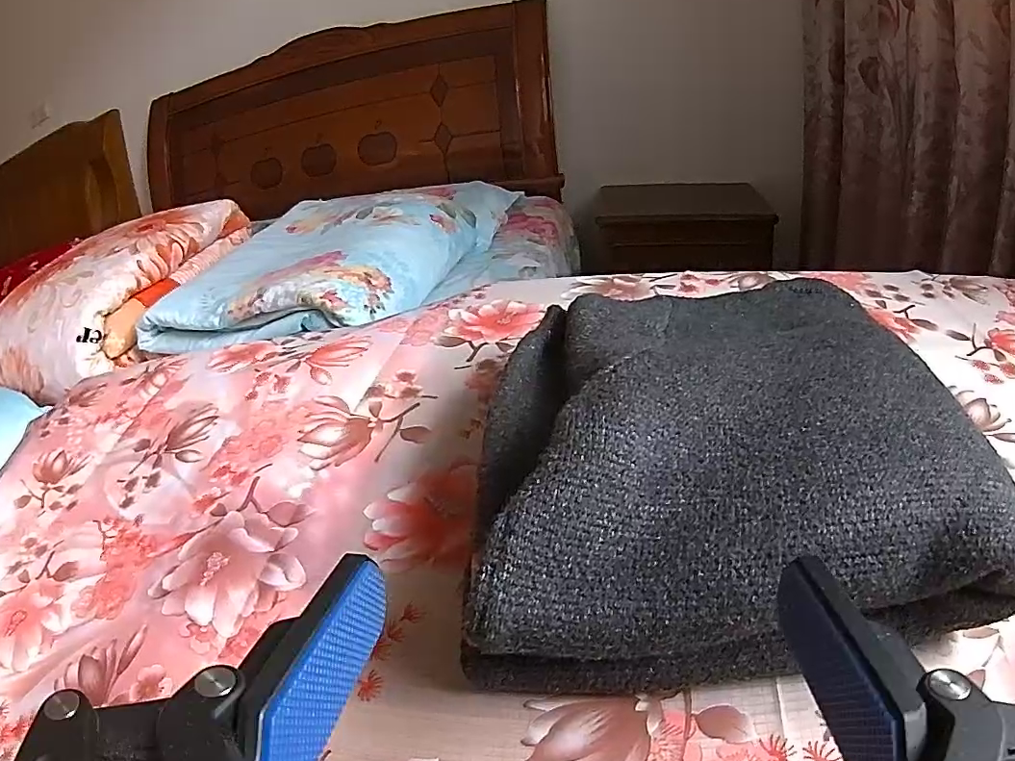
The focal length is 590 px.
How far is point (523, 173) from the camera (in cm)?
163.7
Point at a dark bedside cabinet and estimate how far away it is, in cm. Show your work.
Position in the image: (685, 226)
Opposite edges: (591, 229), (775, 226)
Apparent size = sqrt((775 - 591)^2 + (229 - 226)^2) = 184 px
Actual size ≈ 48.2 cm
Distance from the camera = focal length * actual size / apparent size = 590 * 48.2 / 184 = 154.6 cm
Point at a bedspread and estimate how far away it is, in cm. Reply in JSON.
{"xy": [190, 495], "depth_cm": 29.2}
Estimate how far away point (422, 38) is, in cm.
147.0
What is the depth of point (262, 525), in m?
0.265
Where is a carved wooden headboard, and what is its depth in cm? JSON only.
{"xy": [363, 111], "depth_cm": 156.1}
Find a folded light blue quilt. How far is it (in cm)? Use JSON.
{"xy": [324, 274], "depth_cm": 82.2}
